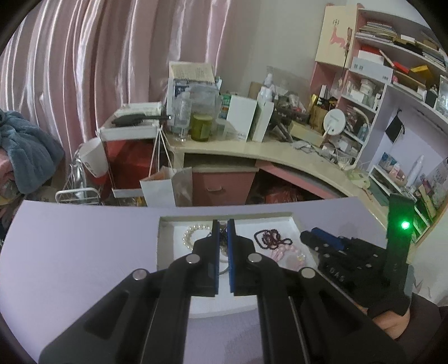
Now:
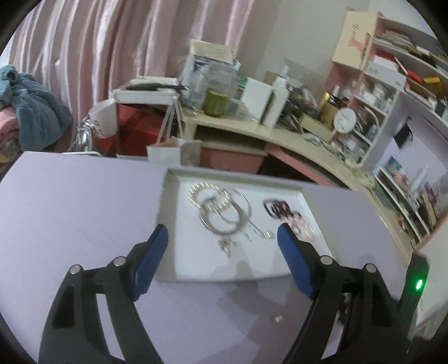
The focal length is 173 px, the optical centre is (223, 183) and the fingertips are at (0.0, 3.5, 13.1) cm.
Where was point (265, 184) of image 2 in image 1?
[255, 216]
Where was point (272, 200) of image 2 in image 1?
[262, 230]
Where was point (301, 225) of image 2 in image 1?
[292, 252]
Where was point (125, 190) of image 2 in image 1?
[123, 240]
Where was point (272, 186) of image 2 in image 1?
[262, 217]
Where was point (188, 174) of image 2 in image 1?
[179, 219]
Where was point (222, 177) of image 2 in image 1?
[212, 217]
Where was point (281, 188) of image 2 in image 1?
[271, 217]
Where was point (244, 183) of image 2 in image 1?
[234, 219]
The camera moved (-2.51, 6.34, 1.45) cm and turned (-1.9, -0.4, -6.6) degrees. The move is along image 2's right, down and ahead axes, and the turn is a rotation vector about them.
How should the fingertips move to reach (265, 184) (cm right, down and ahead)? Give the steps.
Match in image 1: (255, 216)
Lens distortion: small
With the camera's turn undone = (255, 216) rotated by (1.9, 0.4, 6.6) degrees = (252, 214)
Shift in y = 214 − 184 = 30 px
Pixels from centre = 214 − 183 = 31 px
Depth = (focal length × move down − pixels from centre × move ahead) / shift = (173 × 6.34 − 31 × 1.45) / 30 = (1096.82 − 44.95) / 30 = 1051.87 / 30 = 35.1 cm
Right of the camera ≈ 8.8 cm
Down from the camera ≈ 0.2 cm
From the fingertips = (right, down, depth) − fingertips = (8.8, 0.2, 35.1) − (0.0, 3.5, 13.1) = (8.8, -3.3, 22.0) cm
If I closed now, would that point be between the fingertips? no
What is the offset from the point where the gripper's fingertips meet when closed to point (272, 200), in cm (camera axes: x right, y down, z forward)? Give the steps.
Match in image 1: (262, 230)
Lens distortion: too large to triangulate
Depth ≈ 33.9 cm
Right of the camera ≈ 9.9 cm
Down from the camera ≈ 3.5 cm
From the fingertips = (right, down, depth) − fingertips = (9.9, 3.5, 33.9) − (0.0, 3.5, 13.1) = (9.9, 0.0, 20.8) cm
If I closed now, would that point be between the fingertips? no
